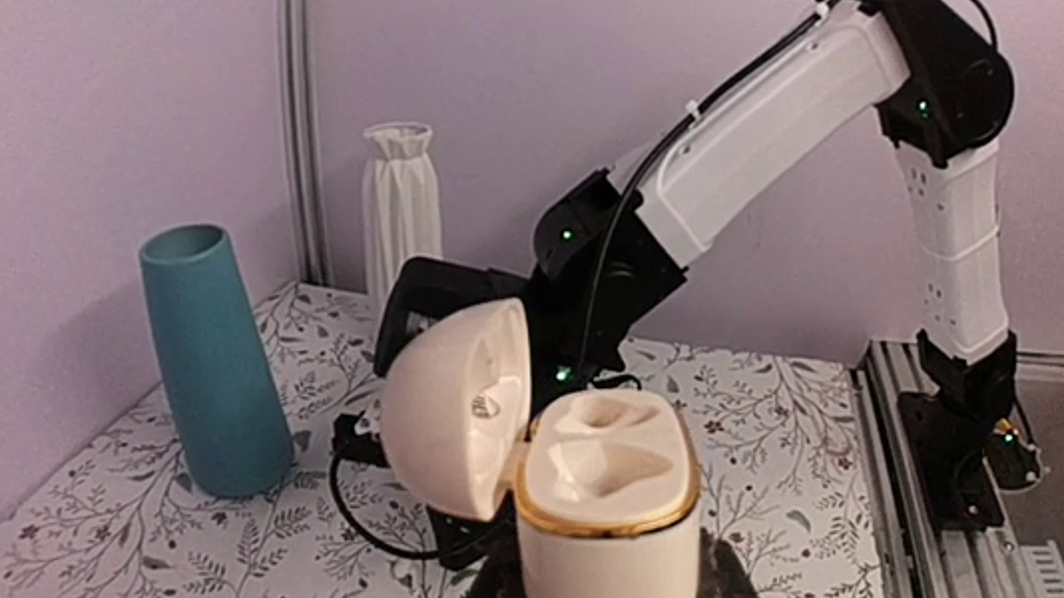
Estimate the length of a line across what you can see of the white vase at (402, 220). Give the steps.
True size: about 7.6 cm
Edges: (363, 222), (439, 219)
Size in pixels = sqrt((439 - 363)^2 + (222 - 219)^2) = 76 px
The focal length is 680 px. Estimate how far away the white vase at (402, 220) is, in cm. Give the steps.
Distance = focal length * true size / size in pixels = 680 * 7.6 / 76 = 68.0 cm
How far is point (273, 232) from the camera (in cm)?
79.9
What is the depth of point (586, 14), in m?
0.705
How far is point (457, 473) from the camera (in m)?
0.073
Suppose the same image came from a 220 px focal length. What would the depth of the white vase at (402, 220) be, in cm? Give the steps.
Distance = focal length * true size / size in pixels = 220 * 7.6 / 76 = 22.0 cm
